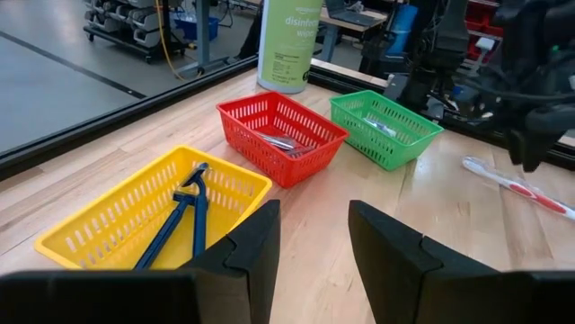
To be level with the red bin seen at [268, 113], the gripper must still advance 0.37 m.
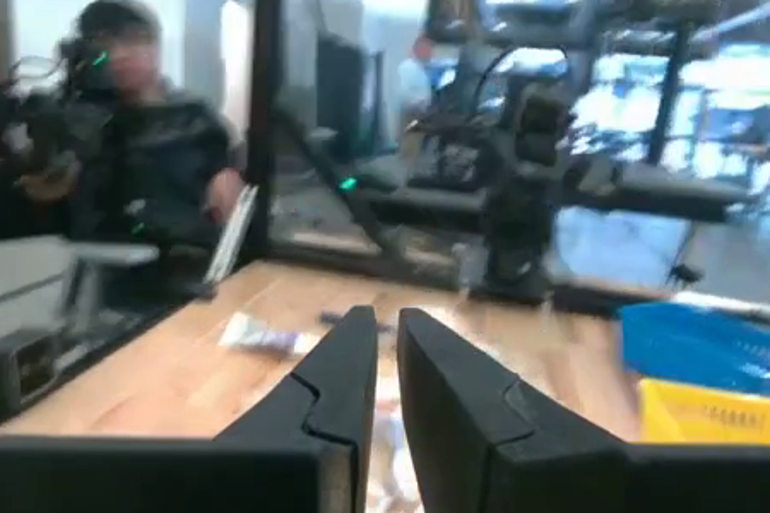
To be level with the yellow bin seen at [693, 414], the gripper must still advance 0.26 m.
